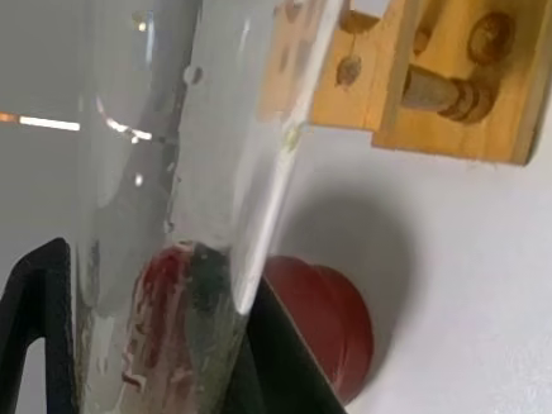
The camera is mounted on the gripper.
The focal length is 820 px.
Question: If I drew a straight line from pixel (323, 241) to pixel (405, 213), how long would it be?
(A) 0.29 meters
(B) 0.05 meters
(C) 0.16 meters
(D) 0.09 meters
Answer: B

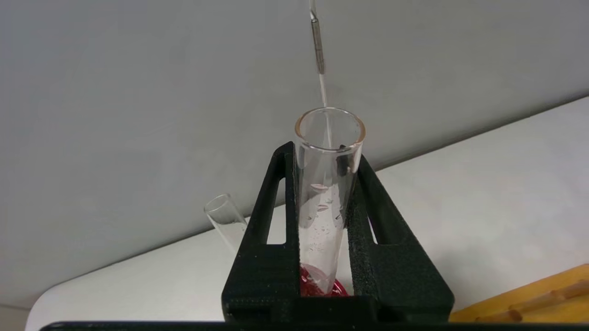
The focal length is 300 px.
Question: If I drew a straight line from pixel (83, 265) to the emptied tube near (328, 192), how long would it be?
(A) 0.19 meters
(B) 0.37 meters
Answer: B

